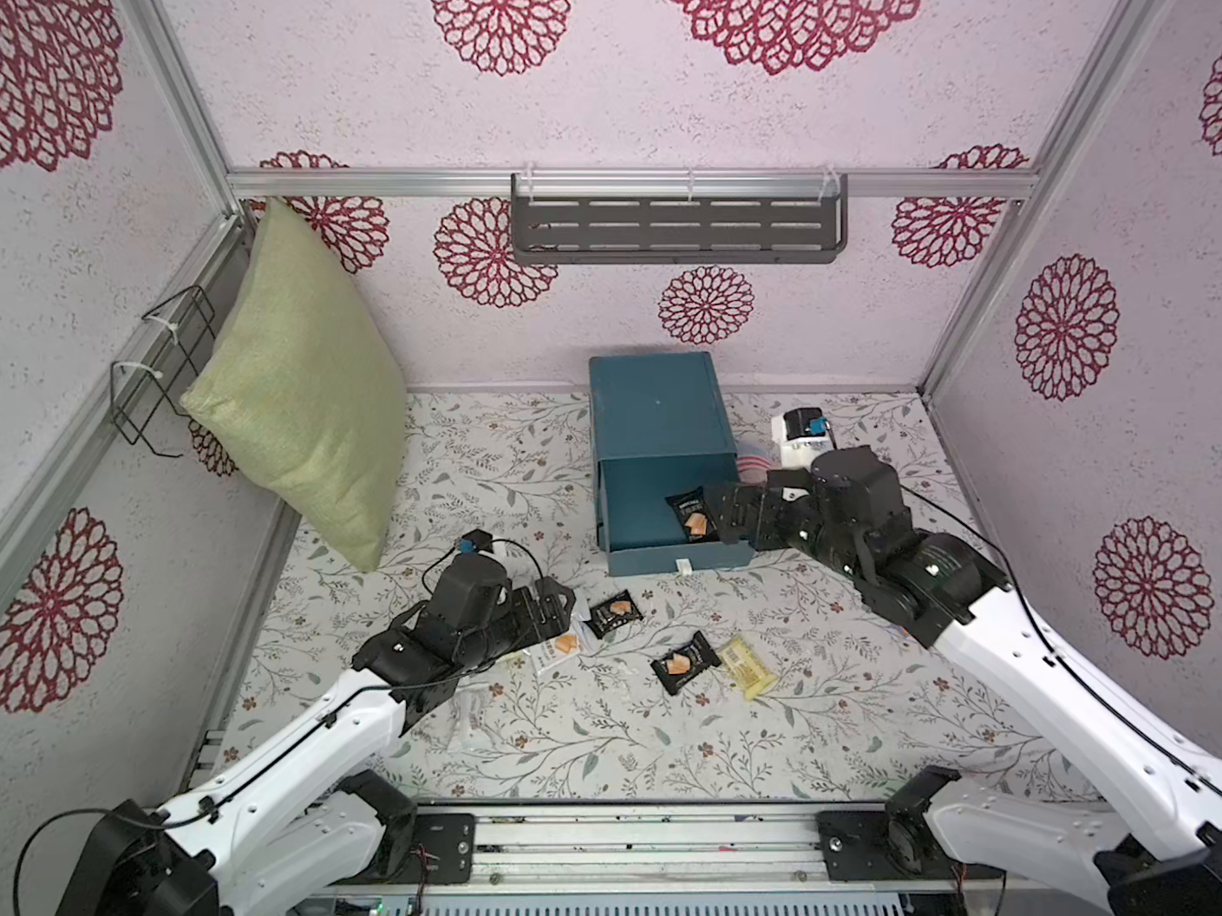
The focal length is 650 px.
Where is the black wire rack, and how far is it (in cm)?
(148, 397), 77.0 cm
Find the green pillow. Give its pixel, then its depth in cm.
(322, 428), 85.8 cm
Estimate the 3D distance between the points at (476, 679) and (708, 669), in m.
0.320
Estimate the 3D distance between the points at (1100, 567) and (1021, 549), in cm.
16.9
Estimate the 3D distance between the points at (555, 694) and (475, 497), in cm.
36.3
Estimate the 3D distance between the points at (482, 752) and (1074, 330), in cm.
100.5
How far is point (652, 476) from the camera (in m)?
0.919
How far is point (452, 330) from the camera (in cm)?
118.5
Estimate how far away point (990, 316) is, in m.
1.112
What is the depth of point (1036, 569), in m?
0.998
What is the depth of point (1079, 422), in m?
0.913
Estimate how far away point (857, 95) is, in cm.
88.0
